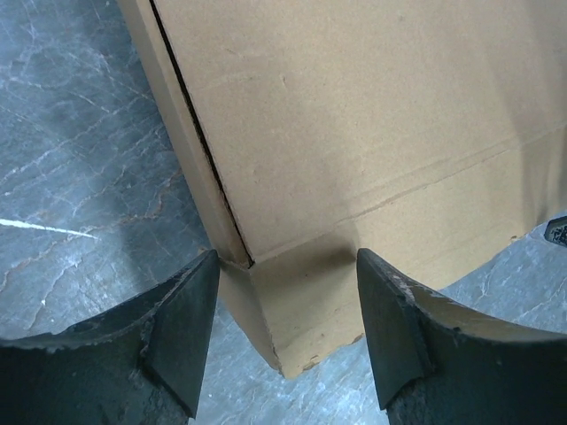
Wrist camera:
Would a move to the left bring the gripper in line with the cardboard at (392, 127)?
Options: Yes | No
No
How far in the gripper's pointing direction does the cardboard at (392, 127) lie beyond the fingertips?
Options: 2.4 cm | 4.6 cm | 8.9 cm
4.6 cm
